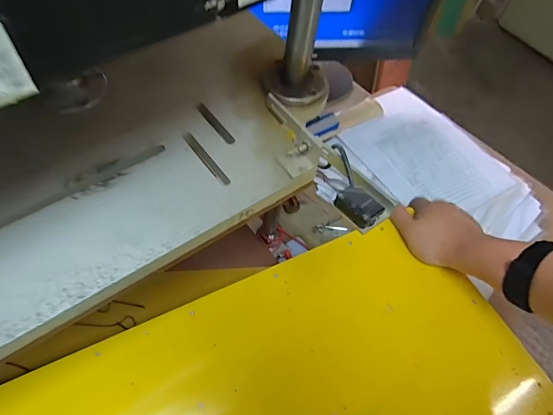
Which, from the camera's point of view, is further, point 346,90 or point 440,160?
point 346,90

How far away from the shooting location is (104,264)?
25.8 centimetres

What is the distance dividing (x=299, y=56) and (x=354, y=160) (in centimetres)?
42.0

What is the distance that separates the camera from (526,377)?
445mm

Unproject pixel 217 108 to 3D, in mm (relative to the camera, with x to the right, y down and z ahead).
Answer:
(-56, -89, 360)

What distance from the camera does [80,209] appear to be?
283 millimetres

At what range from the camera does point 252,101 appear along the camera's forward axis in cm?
36.7

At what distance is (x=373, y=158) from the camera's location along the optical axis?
0.750 meters

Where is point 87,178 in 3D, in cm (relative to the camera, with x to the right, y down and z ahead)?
(-15.3, -2.2, 30.1)

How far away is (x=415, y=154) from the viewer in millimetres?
744

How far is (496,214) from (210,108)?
554 millimetres

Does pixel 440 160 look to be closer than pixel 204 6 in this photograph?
No

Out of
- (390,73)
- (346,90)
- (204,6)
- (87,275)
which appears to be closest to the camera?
(204,6)

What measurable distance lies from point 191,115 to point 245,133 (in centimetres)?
5.2

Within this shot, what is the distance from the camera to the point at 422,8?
29.65 inches

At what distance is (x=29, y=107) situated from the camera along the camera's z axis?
0.321 m

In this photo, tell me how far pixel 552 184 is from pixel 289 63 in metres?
2.370

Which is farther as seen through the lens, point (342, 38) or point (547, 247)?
point (342, 38)

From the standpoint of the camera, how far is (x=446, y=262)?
1.605 feet

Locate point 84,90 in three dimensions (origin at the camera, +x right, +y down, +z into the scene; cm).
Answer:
(-16.9, -10.1, 33.7)

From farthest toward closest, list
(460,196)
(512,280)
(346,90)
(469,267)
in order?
(346,90) > (460,196) > (469,267) > (512,280)

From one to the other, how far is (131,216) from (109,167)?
0.178 feet

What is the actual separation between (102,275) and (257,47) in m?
0.273
